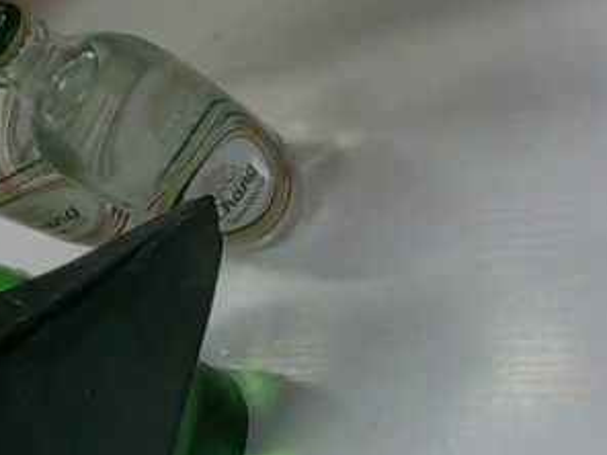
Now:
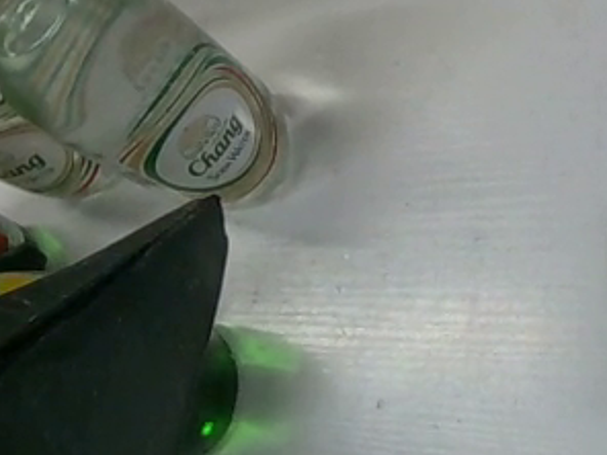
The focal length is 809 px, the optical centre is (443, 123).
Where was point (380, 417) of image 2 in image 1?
[393, 438]
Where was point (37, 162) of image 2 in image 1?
[73, 214]
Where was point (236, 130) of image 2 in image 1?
[252, 176]
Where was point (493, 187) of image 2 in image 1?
[491, 219]
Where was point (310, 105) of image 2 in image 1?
[320, 150]
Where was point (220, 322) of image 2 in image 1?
[244, 356]
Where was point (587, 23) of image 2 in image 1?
[573, 63]
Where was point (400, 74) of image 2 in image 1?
[403, 118]
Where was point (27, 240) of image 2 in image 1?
hidden
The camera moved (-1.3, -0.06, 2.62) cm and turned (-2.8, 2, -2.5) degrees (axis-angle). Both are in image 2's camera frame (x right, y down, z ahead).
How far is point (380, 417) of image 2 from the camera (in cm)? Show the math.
Same point in image 1: (393, 438)
Lens distortion: small
Corrected for the turn = (393, 438) rotated by (2.8, -2, 2.5) degrees = (353, 391)
Parallax in x = 353 - 380 = -27 px
Pixels from centre = 353 - 443 = -90 px
Depth = (focal length * move right - pixels from centre * move ahead) / parallax = (809 * (-1.3) - (-90) * 2.62) / (-27) = (-1051.7 - (-235.8)) / (-27) = -815.9 / (-27) = 30.2 cm
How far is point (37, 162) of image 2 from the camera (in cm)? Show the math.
Same point in image 1: (73, 214)
Lens distortion: small
Corrected for the turn = (73, 214) rotated by (2.8, -2, 2.5) degrees = (37, 158)
Parallax in y = 158 - 162 = -4 px, too small to triangulate
Depth: about 34.4 cm
